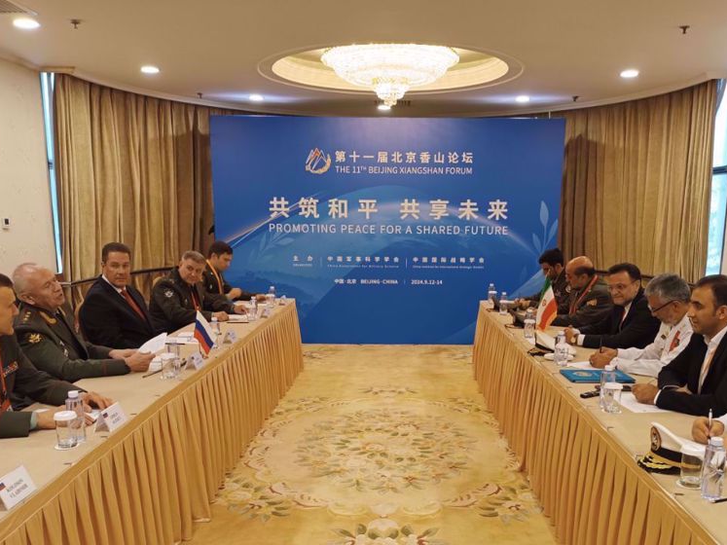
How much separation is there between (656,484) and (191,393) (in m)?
2.07

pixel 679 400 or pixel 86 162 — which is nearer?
pixel 679 400

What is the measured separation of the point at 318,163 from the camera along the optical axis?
21.4 ft

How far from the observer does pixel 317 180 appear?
257 inches

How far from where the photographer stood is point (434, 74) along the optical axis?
4907 mm

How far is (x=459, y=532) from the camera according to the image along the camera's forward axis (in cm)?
271

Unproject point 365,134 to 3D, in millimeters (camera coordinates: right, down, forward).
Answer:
(28, -1581, 6449)

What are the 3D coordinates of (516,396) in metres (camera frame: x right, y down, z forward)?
(0.99, 0.80, 3.56)

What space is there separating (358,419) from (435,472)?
3.38ft

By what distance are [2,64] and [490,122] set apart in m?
4.72

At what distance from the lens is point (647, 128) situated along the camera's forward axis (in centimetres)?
636

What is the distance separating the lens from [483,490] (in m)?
3.13

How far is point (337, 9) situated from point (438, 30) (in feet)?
2.60

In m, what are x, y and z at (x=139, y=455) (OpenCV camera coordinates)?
(-0.86, 0.71, 2.21)

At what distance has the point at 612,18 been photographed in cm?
360

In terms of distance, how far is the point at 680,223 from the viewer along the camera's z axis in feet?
18.9

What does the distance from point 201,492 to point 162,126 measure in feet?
17.2

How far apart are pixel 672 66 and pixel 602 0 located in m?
2.04

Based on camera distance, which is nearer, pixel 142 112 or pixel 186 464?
pixel 186 464

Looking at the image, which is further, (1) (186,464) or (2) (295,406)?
(2) (295,406)

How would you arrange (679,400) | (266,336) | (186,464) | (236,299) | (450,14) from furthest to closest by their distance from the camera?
1. (236,299)
2. (266,336)
3. (450,14)
4. (186,464)
5. (679,400)

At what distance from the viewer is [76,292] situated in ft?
18.8

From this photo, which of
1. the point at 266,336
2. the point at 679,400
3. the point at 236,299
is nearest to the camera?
the point at 679,400
